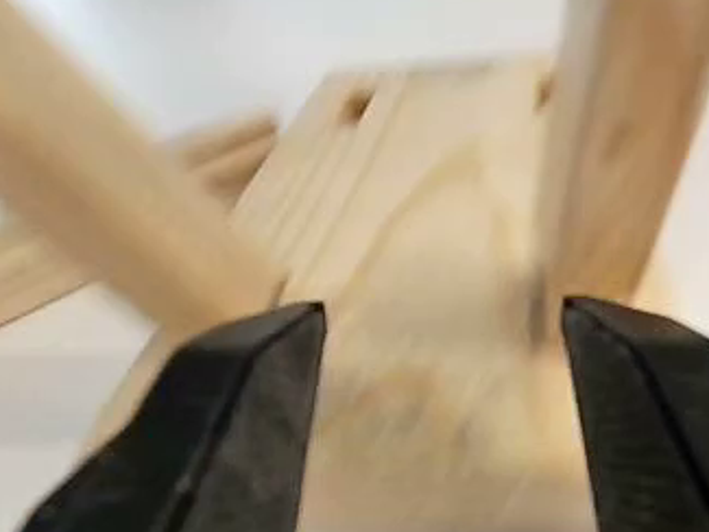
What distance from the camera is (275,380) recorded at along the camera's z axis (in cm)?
7.9

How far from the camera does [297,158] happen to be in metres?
0.247

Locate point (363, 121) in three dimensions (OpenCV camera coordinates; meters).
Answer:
(0.004, -0.055, 0.256)

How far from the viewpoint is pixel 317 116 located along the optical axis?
0.269 m

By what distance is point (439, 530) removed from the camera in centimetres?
13.8

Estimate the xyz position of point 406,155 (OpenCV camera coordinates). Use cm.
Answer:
(1.9, -3.8, 23.0)

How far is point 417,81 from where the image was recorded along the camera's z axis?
270 mm

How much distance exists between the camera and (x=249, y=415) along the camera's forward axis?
7.0 cm

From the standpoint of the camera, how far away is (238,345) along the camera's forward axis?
0.256 ft

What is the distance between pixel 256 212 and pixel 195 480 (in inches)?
6.73

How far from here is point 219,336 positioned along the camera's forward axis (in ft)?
0.271

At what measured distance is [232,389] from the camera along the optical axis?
70 mm

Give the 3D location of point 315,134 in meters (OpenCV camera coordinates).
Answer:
(-0.014, -0.050, 0.258)
